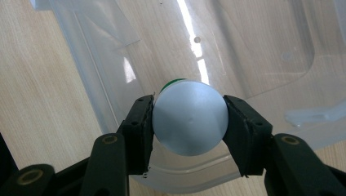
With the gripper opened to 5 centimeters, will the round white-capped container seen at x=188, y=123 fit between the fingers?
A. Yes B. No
A. Yes
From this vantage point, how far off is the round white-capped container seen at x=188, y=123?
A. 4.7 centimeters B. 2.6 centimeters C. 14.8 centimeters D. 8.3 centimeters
D. 8.3 centimeters
